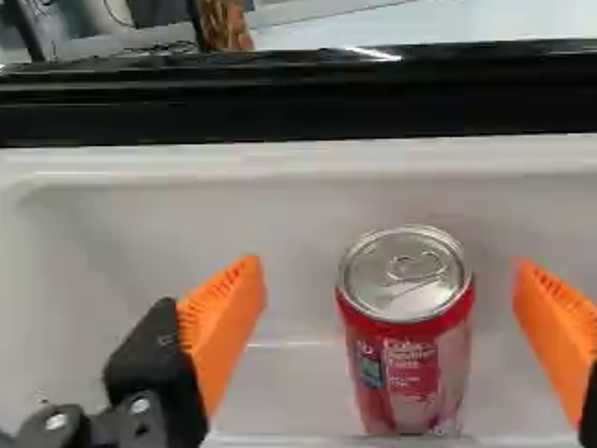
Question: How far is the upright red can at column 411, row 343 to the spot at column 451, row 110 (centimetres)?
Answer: 9.0 centimetres

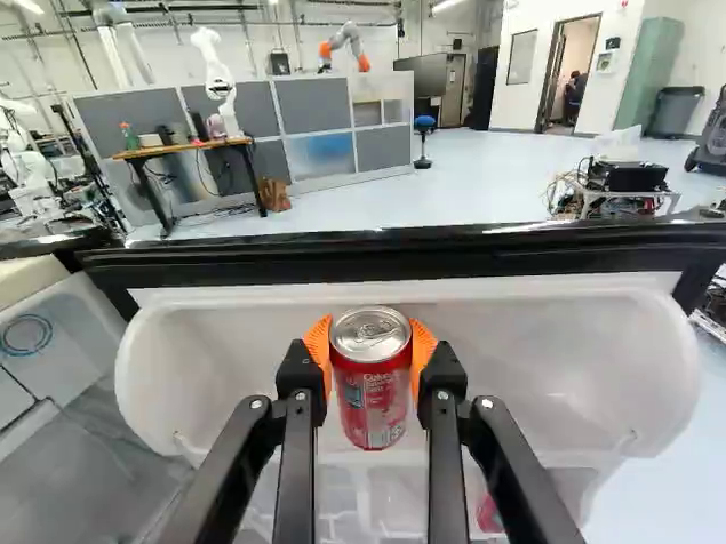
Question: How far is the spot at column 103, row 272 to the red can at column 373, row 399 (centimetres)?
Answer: 22.5 centimetres

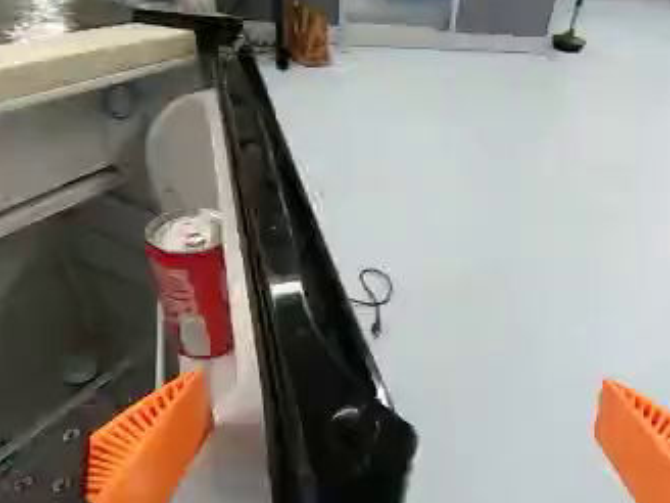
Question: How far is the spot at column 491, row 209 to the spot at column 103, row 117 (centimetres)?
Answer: 157.0 centimetres

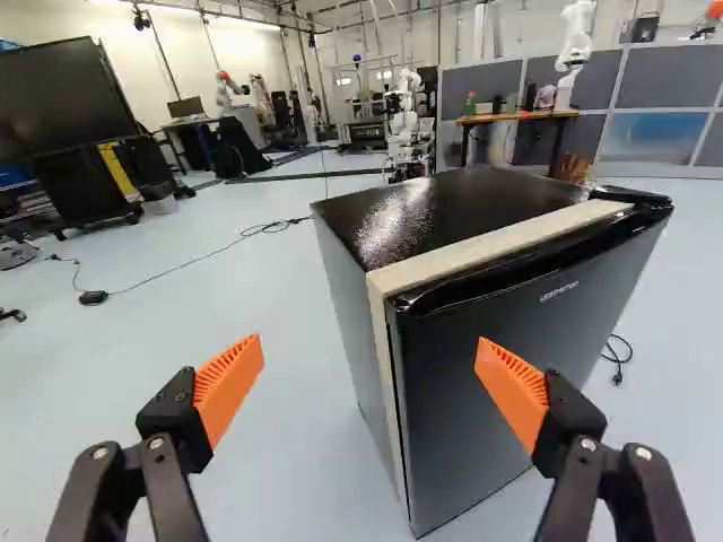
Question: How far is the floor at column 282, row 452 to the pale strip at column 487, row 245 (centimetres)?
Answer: 98.1 centimetres

